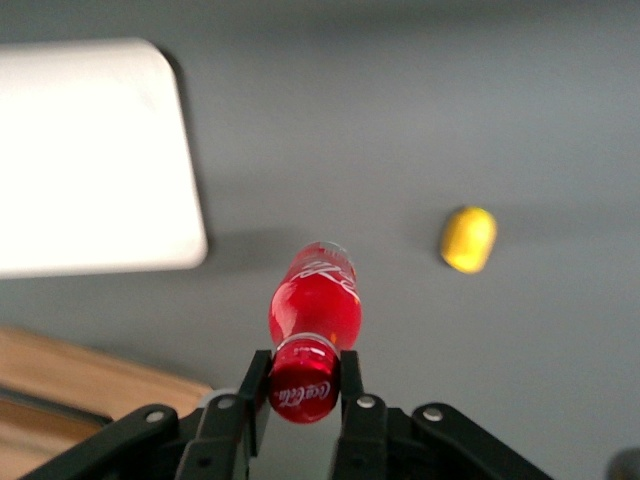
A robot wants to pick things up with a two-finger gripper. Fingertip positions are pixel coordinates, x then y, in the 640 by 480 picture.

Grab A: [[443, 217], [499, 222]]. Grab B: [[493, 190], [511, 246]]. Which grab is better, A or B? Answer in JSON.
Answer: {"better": "A", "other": "misses"}

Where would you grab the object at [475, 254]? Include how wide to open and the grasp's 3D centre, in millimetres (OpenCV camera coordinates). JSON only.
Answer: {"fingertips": [[448, 266], [478, 202]], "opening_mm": 89, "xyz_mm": [171, -6, 478]}

